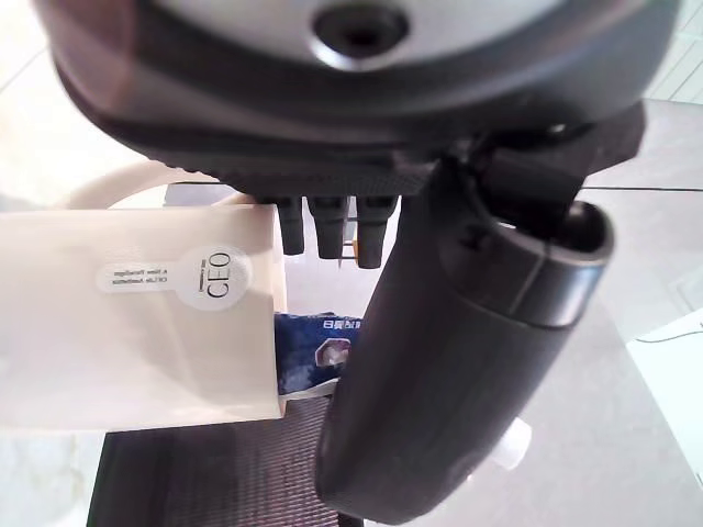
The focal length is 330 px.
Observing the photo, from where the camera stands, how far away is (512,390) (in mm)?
61

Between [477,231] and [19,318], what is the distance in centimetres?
13.2

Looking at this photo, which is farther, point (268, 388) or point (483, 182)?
point (268, 388)

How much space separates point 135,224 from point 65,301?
3.1 cm

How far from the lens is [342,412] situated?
0.260ft

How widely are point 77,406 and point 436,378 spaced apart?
0.105m

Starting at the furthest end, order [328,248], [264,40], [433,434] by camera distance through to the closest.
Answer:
[328,248]
[433,434]
[264,40]

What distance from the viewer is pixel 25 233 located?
4.06 inches

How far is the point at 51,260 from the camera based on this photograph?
0.341ft

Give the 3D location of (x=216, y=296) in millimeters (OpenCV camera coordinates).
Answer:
(-44, 7, 106)

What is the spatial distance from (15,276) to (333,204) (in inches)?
3.97

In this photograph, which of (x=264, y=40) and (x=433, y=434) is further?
(x=433, y=434)

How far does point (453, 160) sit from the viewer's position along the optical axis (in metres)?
0.060

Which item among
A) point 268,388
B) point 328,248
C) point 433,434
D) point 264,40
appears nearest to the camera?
point 264,40

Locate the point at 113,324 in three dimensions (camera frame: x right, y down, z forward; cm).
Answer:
(-7.5, 1.5, 10.3)

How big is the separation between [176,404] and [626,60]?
0.126 m

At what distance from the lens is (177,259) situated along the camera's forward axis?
0.107m

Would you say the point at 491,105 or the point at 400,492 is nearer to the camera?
the point at 491,105

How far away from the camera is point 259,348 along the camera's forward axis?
0.104 m

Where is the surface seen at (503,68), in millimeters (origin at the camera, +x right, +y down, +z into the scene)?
(20, -28, 46)

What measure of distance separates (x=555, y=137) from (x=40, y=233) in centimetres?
14.1

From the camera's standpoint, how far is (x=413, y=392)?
0.064m

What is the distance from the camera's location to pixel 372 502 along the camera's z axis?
0.261 ft
